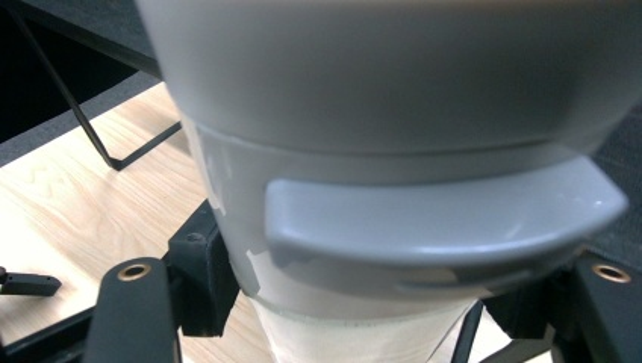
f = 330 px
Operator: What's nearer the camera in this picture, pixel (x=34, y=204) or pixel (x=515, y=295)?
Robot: pixel (x=515, y=295)
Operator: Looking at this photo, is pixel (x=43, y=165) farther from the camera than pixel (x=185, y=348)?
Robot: yes
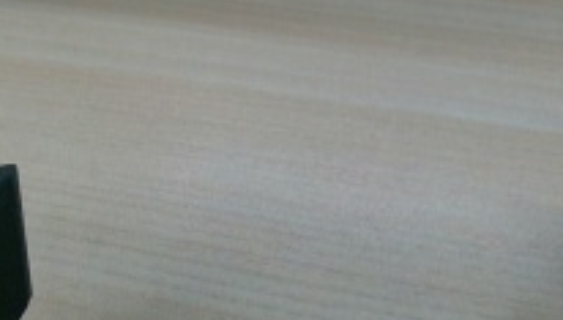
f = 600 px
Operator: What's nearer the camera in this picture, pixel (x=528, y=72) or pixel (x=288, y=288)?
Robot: pixel (x=288, y=288)
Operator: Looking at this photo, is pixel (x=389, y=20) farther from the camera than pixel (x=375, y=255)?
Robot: yes
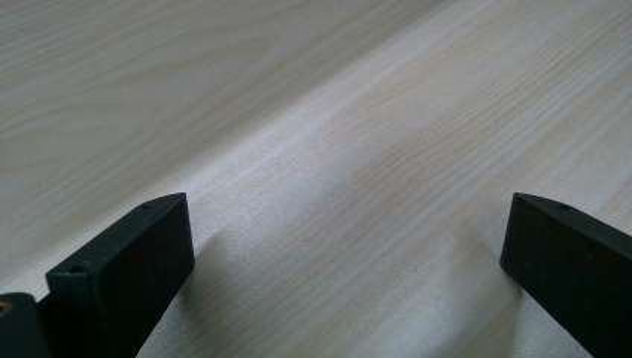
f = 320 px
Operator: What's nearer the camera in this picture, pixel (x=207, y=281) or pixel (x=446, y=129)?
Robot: pixel (x=207, y=281)
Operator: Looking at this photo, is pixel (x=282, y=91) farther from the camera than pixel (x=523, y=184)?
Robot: yes
